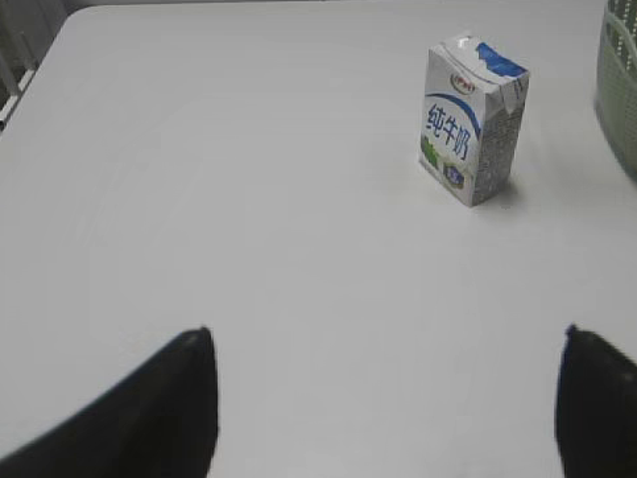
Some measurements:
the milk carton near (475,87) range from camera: 42.7cm.
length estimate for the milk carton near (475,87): 11.6cm.
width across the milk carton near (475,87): 7.1cm.
